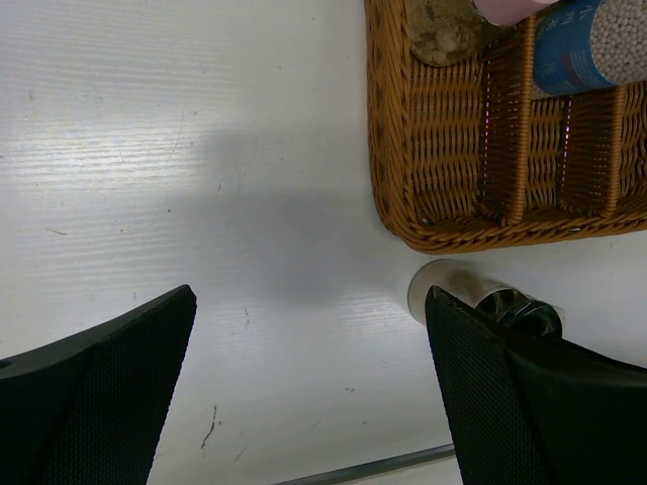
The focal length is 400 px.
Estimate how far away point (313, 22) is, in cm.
28.8
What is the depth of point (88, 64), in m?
0.257
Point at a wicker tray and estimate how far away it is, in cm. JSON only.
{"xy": [481, 167], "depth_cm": 33.5}
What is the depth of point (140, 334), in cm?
10.6
